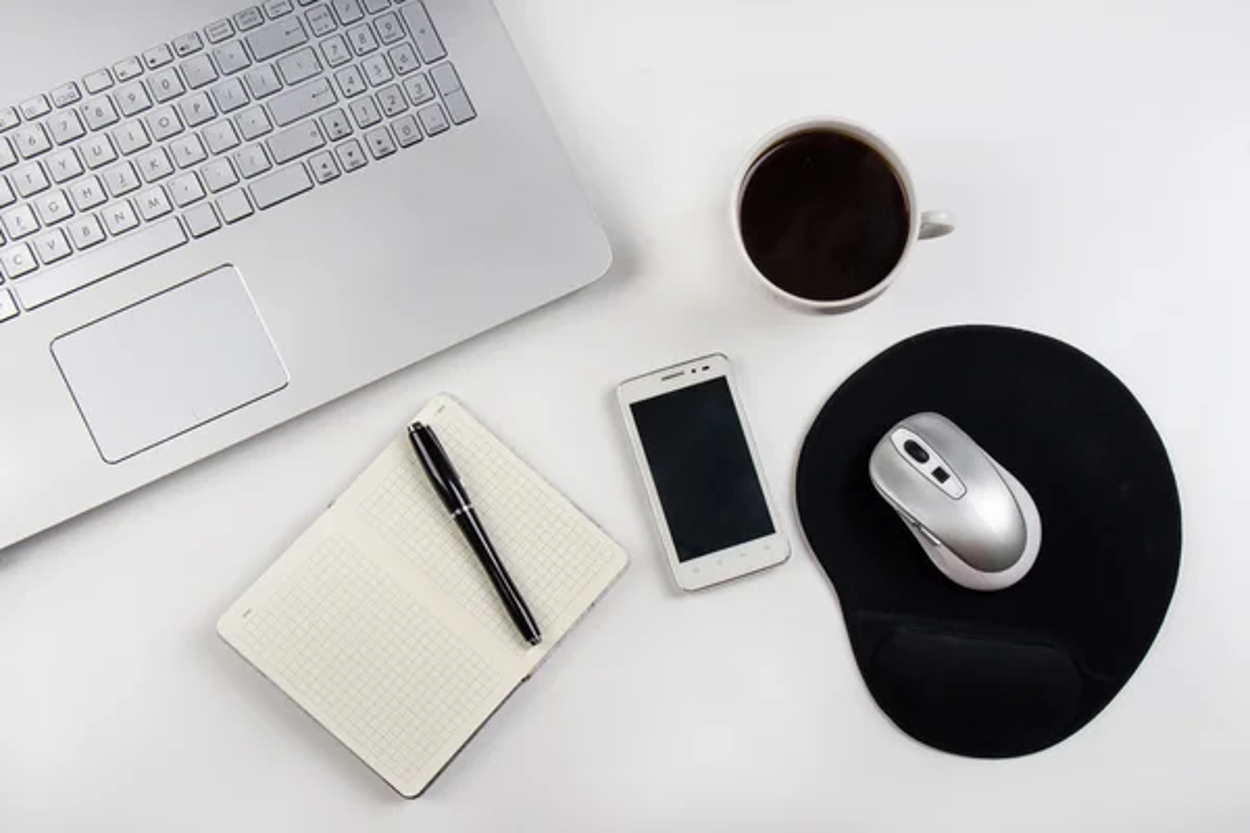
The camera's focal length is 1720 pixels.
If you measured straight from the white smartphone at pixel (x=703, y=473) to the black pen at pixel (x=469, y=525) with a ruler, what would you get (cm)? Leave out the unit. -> 13.6
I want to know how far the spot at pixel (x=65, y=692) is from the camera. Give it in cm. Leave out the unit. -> 97.0
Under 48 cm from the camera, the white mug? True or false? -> false
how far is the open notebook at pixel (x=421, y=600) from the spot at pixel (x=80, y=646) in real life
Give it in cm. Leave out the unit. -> 19.5
